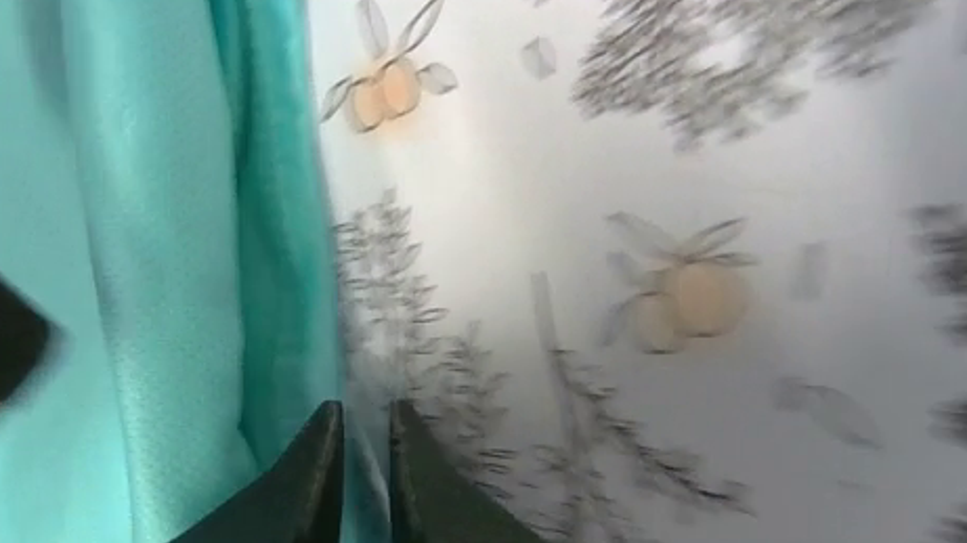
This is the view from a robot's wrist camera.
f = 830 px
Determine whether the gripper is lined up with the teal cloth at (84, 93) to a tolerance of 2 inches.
no

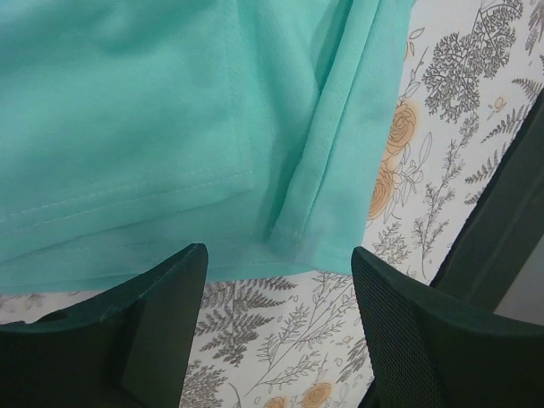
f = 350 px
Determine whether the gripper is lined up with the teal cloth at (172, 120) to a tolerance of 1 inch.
no

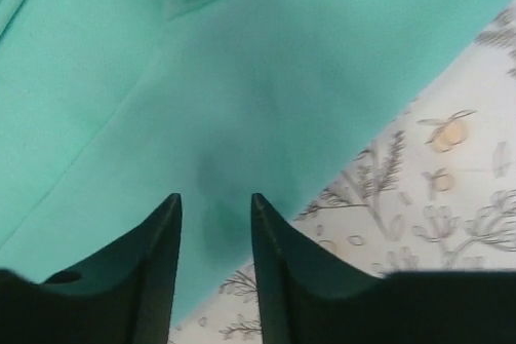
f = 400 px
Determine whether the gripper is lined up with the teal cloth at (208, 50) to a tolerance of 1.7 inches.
yes

